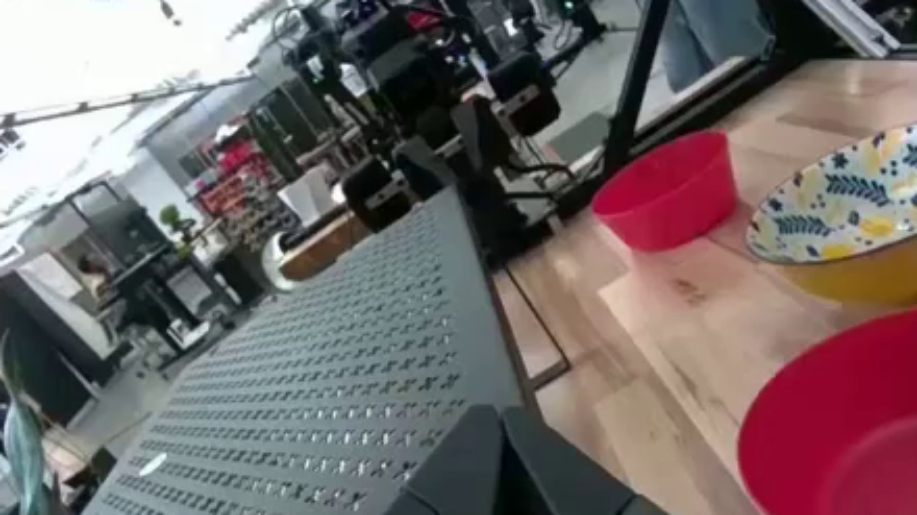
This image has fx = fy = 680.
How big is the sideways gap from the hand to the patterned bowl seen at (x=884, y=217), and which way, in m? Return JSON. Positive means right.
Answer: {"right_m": 0.232}
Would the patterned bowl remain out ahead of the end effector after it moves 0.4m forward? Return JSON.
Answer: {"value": false}
